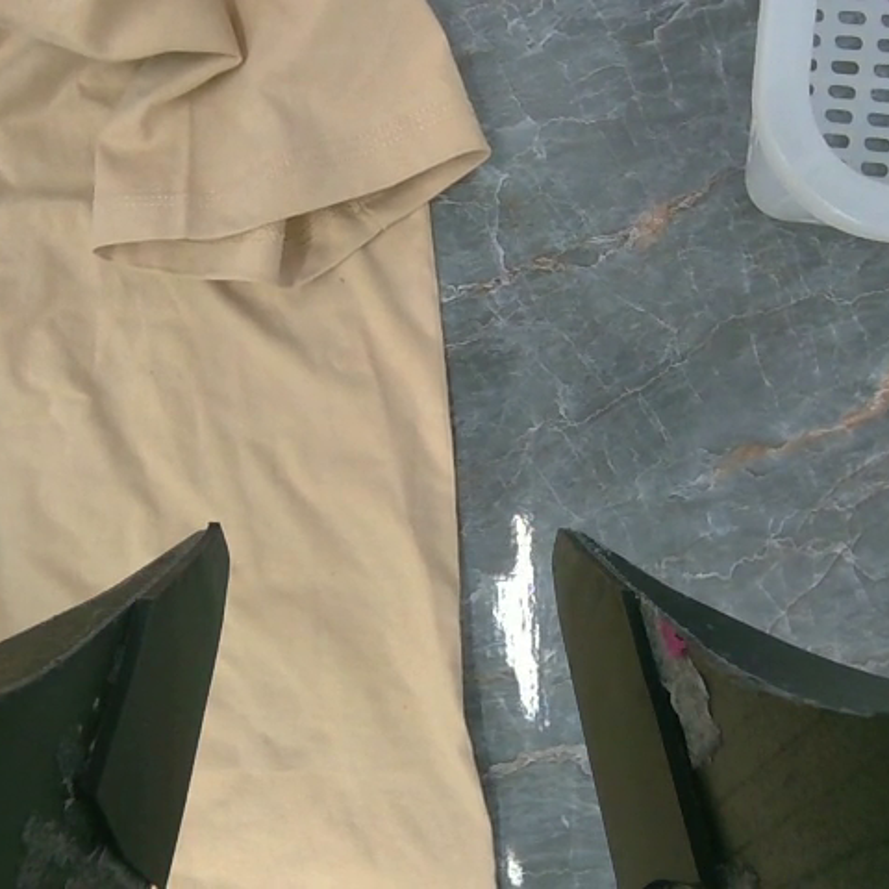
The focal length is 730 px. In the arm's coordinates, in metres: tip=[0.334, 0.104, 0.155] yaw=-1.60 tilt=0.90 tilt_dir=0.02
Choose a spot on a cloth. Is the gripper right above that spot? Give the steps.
Cloth: pixel (125, 300)
Going straight down, the gripper lands at: (415, 509)
Error right in the image: about -0.119 m
Error up in the image: about 0.087 m
Image right, in the arm's axes = (cos(yaw), sin(yaw)) = (cos(-1.60), sin(-1.60)) = (-0.029, -1.000)
Image up, in the arm's axes = (-sin(yaw), cos(yaw)) = (1.000, -0.029)
Move = error right * image right + error up * image up = -0.119 * (-0.029, -1.000) + 0.087 * (1.000, -0.029) = (0.090, 0.116) m
Goal = tip + move = (0.334, 0.104) + (0.090, 0.116) = (0.424, 0.220) m
Length of the move = sqrt(0.090^2 + 0.116^2) = 0.147 m
Lined up (within 0.02 m)? 0.147 >= 0.02, so no
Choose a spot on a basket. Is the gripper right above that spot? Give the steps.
Basket: pixel (873, 100)
Going straight down, the gripper lands at: (415, 509)
Error right in the image: about 0.180 m
Error up in the image: about 0.156 m
Image right, in the arm's axes = (cos(yaw), sin(yaw)) = (cos(-1.60), sin(-1.60)) = (-0.029, -1.000)
Image up, in the arm's axes = (-sin(yaw), cos(yaw)) = (1.000, -0.029)
Move = error right * image right + error up * image up = 0.180 * (-0.029, -1.000) + 0.156 * (1.000, -0.029) = (0.151, -0.185) m
Goal = tip + move = (0.334, 0.104) + (0.151, -0.185) = (0.485, -0.081) m
Length of the move = sqrt(0.151^2 + (-0.185)^2) = 0.239 m
Lined up (within 0.02 m)? 0.239 >= 0.02, so no
